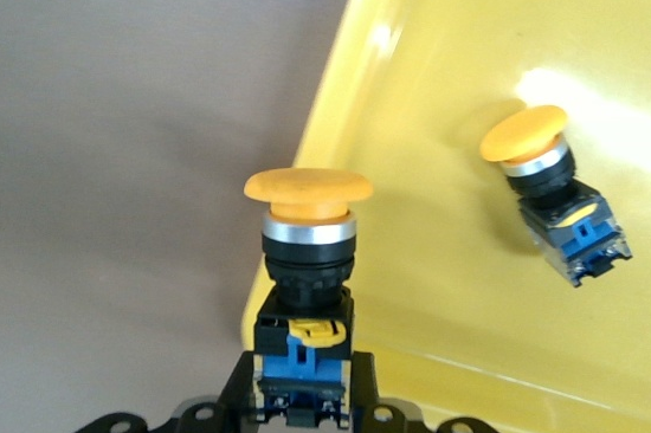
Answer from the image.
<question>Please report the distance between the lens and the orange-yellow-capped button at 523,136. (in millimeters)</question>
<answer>194 millimeters.</answer>
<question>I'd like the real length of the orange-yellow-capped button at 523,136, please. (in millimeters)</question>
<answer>37 millimeters.</answer>
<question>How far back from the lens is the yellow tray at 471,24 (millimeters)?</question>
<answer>205 millimeters.</answer>
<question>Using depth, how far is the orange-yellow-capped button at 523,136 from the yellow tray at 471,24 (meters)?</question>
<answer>0.057 meters.</answer>
